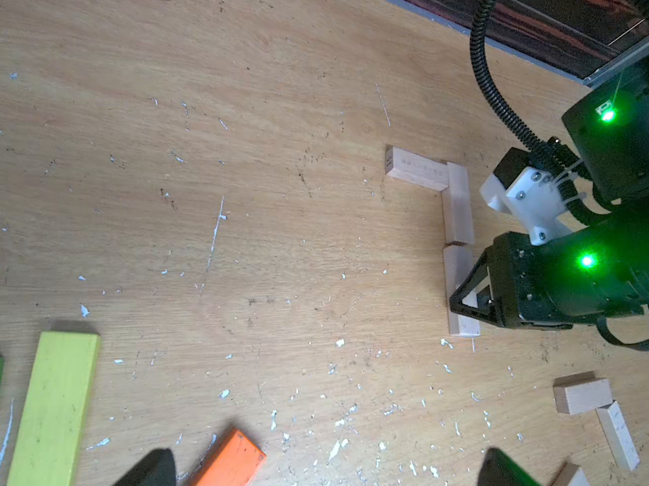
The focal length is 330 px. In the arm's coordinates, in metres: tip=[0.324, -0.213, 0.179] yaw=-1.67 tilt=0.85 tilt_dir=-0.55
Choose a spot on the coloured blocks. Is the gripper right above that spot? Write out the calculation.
Coloured blocks: at (53, 419)
Where the gripper would land: (217, 411)
Error right in the picture ~ -0.095 m
Error up in the picture ~ 0.002 m
Picture right, in the arm's axes = (cos(yaw), sin(yaw)) = (cos(-1.67), sin(-1.67)) = (-0.099, -0.995)
Picture up, in the arm's axes = (-sin(yaw), cos(yaw)) = (0.995, -0.099)
Move = error right * picture right + error up * picture up = -0.095 * (-0.099, -0.995) + 0.002 * (0.995, -0.099) = (0.011, 0.094) m
Target = tip + move = (0.324, -0.213) + (0.011, 0.094) = (0.335, -0.119) m
Distance to move = sqrt(0.011**2 + 0.094**2) = 0.095 m
Lined up (within 0.02 m)? 0.095 >= 0.02, so no
